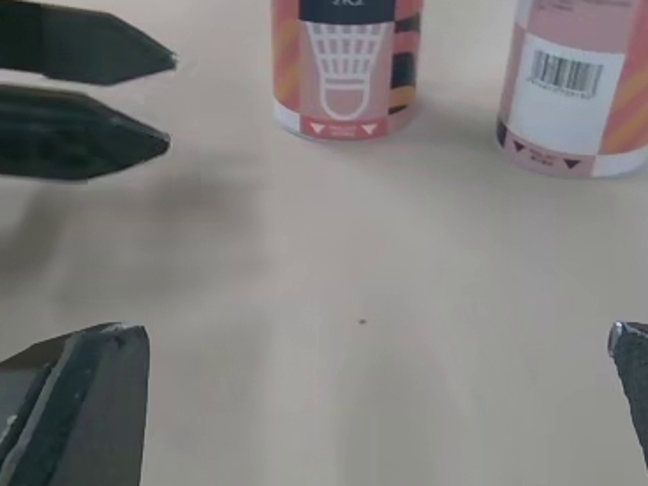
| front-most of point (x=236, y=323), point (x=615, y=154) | Point (x=236, y=323). |
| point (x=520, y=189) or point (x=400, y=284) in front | Point (x=400, y=284). |
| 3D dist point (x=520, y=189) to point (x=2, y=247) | 7.6 in. |
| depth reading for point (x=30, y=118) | 8.0 in. |
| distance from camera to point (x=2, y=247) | 9.4 in. |
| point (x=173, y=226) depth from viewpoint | 9.8 in. |
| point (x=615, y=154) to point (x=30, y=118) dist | 8.4 in. |
